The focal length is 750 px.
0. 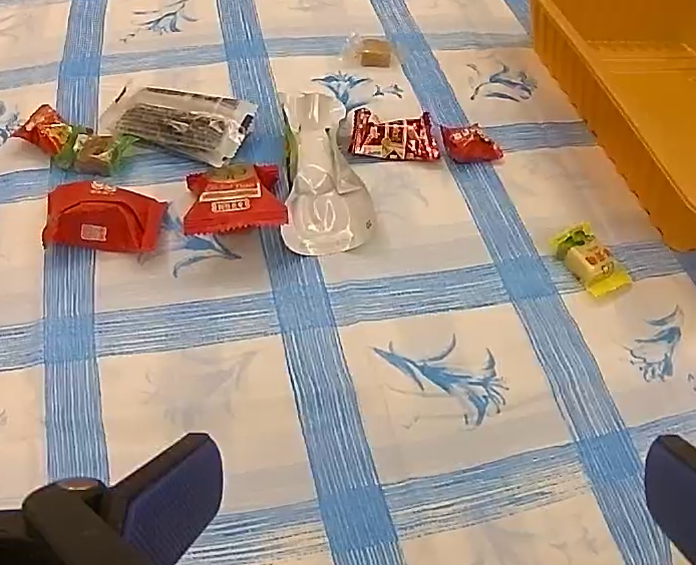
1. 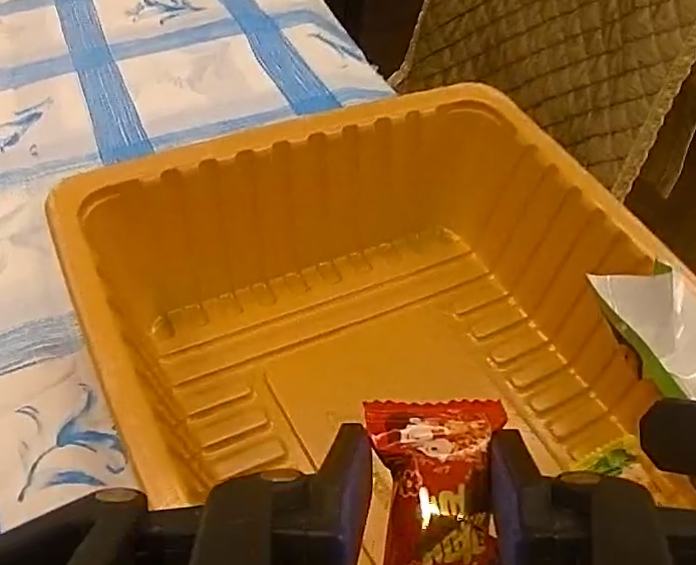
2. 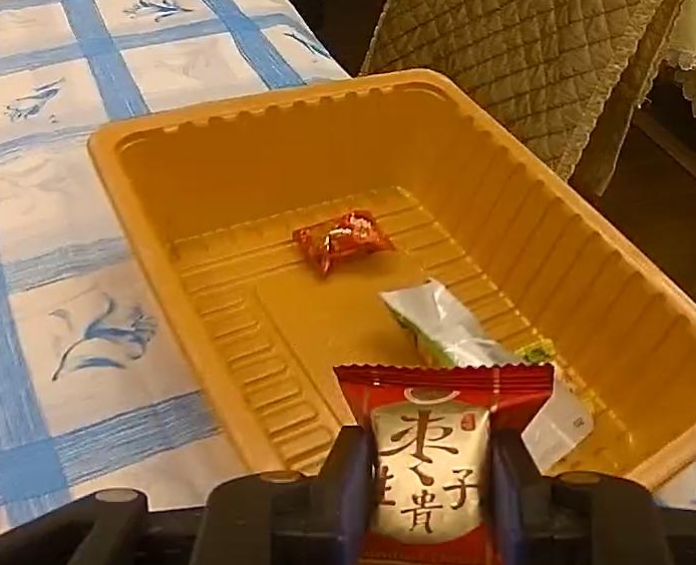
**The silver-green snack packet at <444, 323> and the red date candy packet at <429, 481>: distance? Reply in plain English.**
The estimated distance from the red date candy packet at <429, 481> to the silver-green snack packet at <444, 323> is 0.215 meters.

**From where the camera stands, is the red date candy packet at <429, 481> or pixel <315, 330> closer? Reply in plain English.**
Out of the red date candy packet at <429, 481> and pixel <315, 330>, closest to the camera is the red date candy packet at <429, 481>.

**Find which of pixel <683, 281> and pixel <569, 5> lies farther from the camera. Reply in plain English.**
Between pixel <683, 281> and pixel <569, 5>, the more distant from the lens is pixel <683, 281>.

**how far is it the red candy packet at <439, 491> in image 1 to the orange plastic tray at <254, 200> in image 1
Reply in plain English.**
Going straight from the red candy packet at <439, 491> in image 1 to the orange plastic tray at <254, 200> in image 1 covers 0.200 meters.

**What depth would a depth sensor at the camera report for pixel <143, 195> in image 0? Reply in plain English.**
Pixel <143, 195> in image 0 has a depth from the camera of 0.401 meters.

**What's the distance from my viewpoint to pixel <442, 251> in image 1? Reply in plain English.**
The distance from the camera to pixel <442, 251> in image 1 is 0.365 meters.

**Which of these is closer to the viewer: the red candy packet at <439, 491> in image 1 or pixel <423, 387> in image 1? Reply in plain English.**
Of the red candy packet at <439, 491> in image 1 and pixel <423, 387> in image 1, the shallower in depth is the red candy packet at <439, 491> in image 1.

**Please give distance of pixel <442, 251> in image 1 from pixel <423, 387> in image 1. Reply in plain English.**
The actual distance between pixel <442, 251> in image 1 and pixel <423, 387> in image 1 is close to 0.082 meters.

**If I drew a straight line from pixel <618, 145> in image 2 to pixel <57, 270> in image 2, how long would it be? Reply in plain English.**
The direct distance between pixel <618, 145> in image 2 and pixel <57, 270> in image 2 works out to 0.757 meters.

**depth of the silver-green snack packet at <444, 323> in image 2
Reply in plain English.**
The camera sees the silver-green snack packet at <444, 323> in image 2 at a depth of 0.348 meters.

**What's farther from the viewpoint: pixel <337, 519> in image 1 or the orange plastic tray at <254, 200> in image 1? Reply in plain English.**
As for pixel <337, 519> in image 1 and the orange plastic tray at <254, 200> in image 1, the farther away is the orange plastic tray at <254, 200> in image 1.

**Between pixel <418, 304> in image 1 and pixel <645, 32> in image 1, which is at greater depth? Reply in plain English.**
Comparing pixel <645, 32> in image 1 and pixel <418, 304> in image 1, the more distant object is pixel <645, 32> in image 1.

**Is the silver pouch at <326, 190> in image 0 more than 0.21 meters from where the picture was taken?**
yes

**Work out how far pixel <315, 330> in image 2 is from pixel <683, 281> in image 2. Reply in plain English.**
Straight-line distance, pixel <315, 330> in image 2 to pixel <683, 281> in image 2: 1.479 meters.

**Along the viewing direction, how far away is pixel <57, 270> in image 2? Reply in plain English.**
The depth of pixel <57, 270> in image 2 is 0.370 meters.

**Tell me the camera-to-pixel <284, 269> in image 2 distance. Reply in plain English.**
Pixel <284, 269> in image 2 has a depth from the camera of 0.394 meters.

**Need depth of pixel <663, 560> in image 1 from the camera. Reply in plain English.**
The camera is separated from pixel <663, 560> in image 1 by 0.074 meters.

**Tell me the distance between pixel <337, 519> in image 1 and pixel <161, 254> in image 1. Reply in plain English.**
Straight-line distance, pixel <337, 519> in image 1 to pixel <161, 254> in image 1: 0.225 meters.

